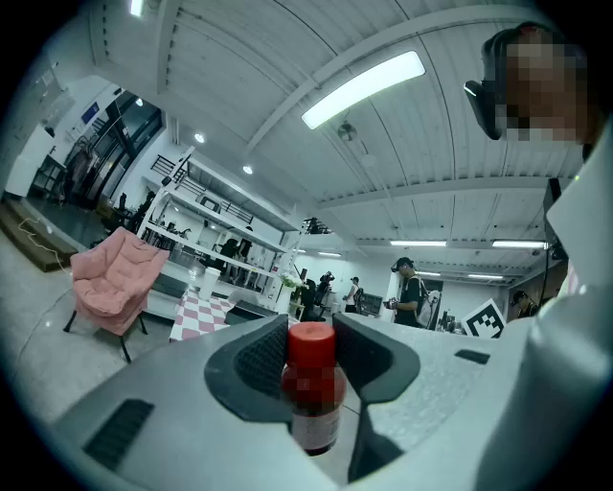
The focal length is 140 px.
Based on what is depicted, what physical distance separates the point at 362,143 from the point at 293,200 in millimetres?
2040

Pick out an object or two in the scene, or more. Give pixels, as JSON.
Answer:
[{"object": "small dark red bottle", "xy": [311, 389]}]

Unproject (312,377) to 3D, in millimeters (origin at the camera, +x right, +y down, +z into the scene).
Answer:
(3, 89, 76)

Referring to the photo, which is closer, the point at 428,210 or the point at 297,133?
the point at 297,133

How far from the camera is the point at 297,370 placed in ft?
0.26

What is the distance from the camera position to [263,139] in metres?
1.99

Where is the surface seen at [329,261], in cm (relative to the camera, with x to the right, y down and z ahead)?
(79.8, 66.6, 554.8)

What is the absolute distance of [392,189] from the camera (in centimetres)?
212.8

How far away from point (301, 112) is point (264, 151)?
1.05 m

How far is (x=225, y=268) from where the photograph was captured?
2919mm

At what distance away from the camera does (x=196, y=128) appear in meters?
1.65

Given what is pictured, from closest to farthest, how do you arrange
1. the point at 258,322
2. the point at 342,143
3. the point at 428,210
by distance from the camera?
the point at 258,322 < the point at 342,143 < the point at 428,210

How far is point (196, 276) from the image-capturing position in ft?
5.15

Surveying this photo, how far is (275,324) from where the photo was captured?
3.21 inches

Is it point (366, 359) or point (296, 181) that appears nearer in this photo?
point (366, 359)

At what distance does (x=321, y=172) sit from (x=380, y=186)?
1.06 metres

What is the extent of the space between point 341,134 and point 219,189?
5.653 feet

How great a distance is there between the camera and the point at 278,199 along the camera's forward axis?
303.4cm
